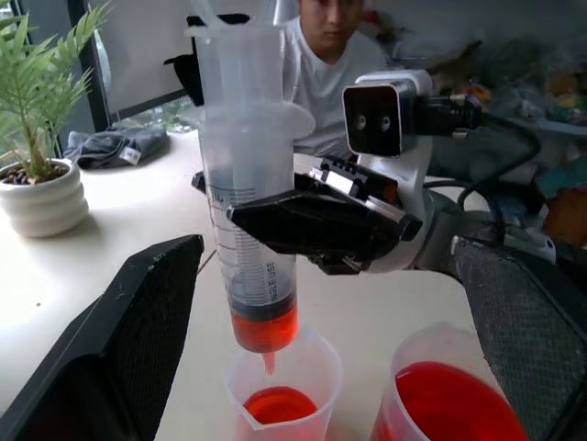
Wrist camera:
measured depth of the smaller cup at (282, 390)	11 inches
farther from camera (the point at (192, 245) vs the point at (213, 35))	the point at (213, 35)
dist the point at (155, 262) to the smaller cup at (282, 390)	9 inches
3D dist the point at (213, 35) to the point at (192, 245)	4 inches
the point at (31, 208) distance from viewpoint	18 inches
the point at (31, 208)–the point at (230, 142) distance	17 inches
the point at (230, 142) distance from lens	6 inches
